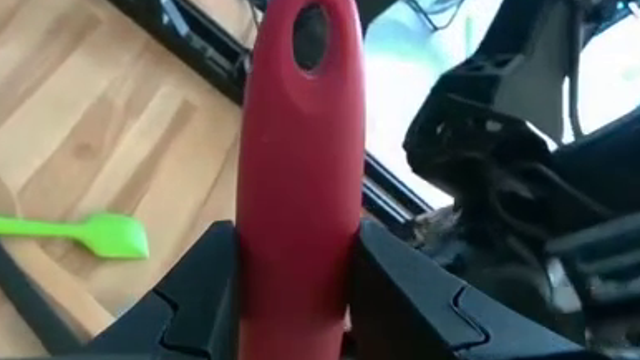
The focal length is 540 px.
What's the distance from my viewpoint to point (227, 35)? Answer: 0.647 metres, roughly.
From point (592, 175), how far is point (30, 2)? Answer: roughly 0.493 metres
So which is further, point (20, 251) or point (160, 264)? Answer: Point (160, 264) is the farther one.
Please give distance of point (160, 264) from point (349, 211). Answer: Best guess: 0.396 metres.
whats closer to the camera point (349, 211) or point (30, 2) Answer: Point (349, 211) is closer to the camera.
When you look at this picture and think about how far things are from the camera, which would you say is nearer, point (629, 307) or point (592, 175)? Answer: The nearer one is point (629, 307).
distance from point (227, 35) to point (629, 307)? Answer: approx 0.565 metres
